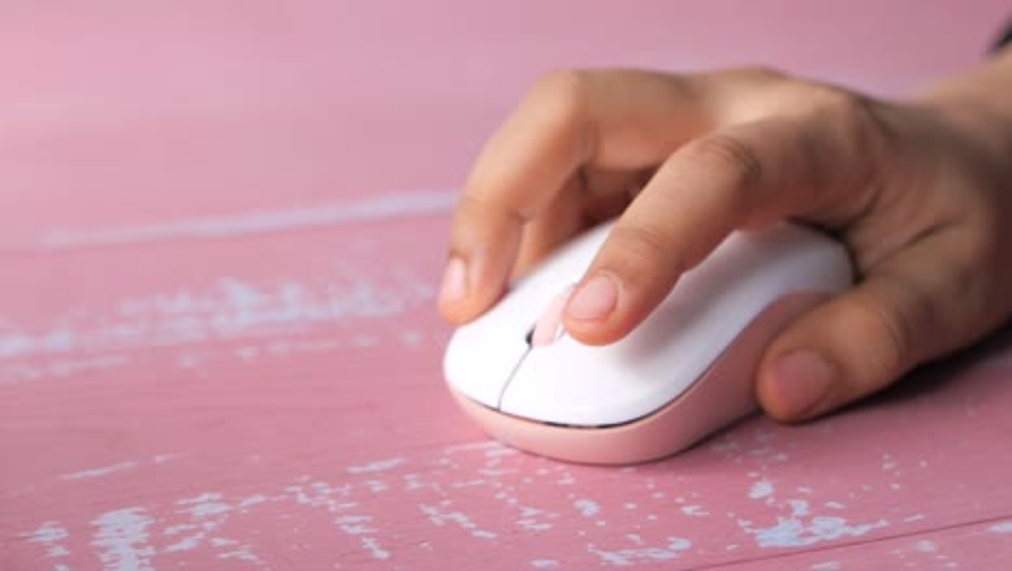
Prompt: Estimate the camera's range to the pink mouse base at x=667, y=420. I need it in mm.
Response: About 485 mm from the camera.

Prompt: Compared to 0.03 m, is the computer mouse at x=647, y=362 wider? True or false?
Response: true

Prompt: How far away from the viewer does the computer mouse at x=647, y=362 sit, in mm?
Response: Estimated at 483 mm.

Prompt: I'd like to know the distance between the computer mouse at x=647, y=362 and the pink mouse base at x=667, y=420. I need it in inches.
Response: approx 0.5 in

